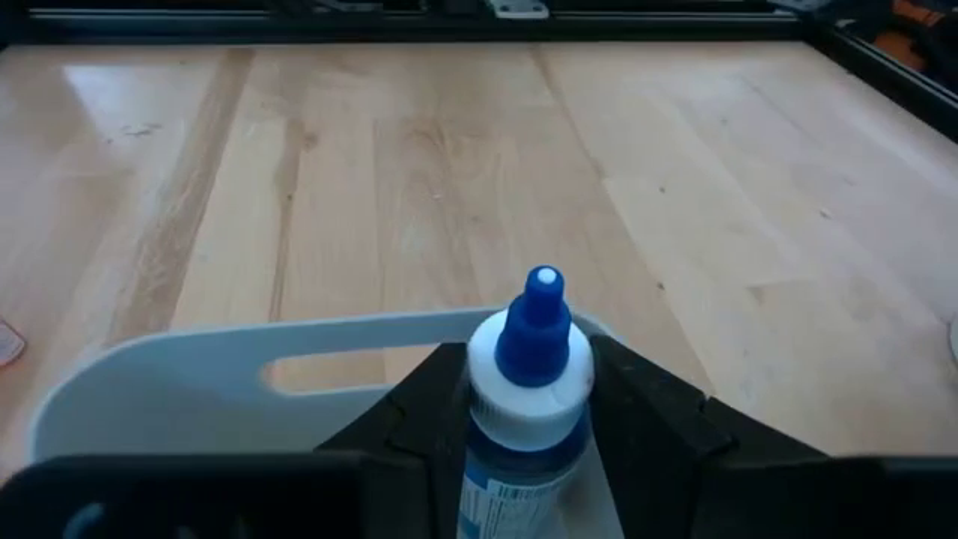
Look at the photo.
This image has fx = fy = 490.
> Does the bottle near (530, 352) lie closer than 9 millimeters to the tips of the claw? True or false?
False
